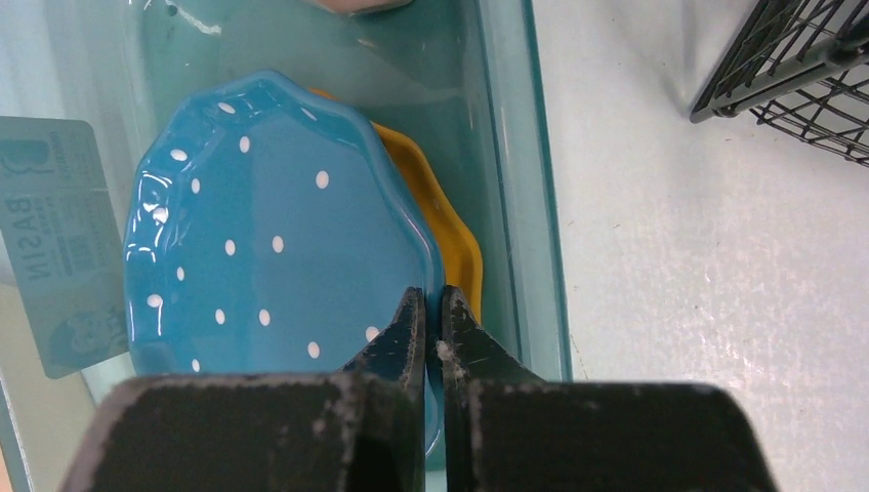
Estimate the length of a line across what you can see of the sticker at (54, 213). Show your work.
Real size ≈ 12.3 cm
Edges: (31, 119), (92, 364)
Size in the image = √((92 − 31)² + (364 − 119)²) = 252 px
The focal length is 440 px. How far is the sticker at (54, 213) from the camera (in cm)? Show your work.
Distance from the camera = focal length × real size / size in the image = 440 × 12.3 / 252 = 21.5 cm
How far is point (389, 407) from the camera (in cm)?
4.1
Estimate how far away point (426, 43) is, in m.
0.200
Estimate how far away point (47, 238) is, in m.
0.210
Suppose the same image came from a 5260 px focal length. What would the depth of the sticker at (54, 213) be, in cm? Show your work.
Distance from the camera = focal length × real size / size in the image = 5260 × 12.3 / 252 = 256.7 cm
